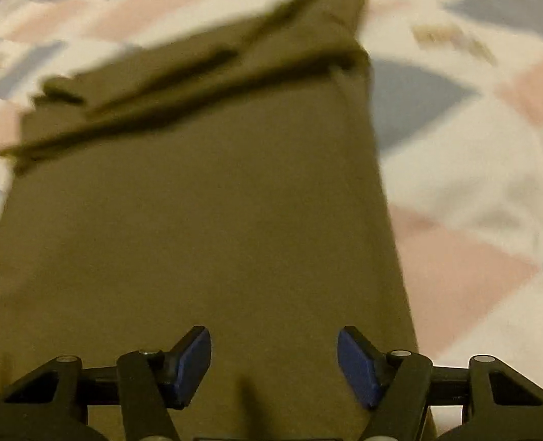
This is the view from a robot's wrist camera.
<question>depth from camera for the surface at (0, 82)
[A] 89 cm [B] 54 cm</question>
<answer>B</answer>
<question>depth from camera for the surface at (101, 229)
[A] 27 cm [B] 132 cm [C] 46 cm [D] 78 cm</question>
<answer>A</answer>
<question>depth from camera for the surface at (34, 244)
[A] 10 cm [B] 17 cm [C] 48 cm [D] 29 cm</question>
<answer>D</answer>
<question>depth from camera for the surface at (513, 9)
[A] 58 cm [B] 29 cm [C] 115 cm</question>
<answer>B</answer>
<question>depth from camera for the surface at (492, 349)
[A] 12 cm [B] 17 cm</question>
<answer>B</answer>
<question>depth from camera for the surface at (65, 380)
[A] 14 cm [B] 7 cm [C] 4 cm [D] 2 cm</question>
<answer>B</answer>
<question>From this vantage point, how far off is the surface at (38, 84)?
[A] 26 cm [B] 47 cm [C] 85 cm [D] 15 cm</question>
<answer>B</answer>
